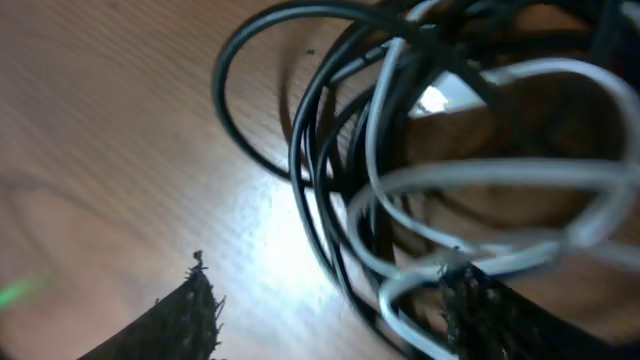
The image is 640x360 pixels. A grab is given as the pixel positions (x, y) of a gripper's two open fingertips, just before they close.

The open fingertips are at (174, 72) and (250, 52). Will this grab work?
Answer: No

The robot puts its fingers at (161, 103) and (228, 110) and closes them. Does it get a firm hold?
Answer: No

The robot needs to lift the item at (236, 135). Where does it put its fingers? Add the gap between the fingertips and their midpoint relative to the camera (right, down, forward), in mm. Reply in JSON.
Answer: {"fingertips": [[206, 125], [262, 125]], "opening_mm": 29, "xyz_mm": [-37, -24, 145]}

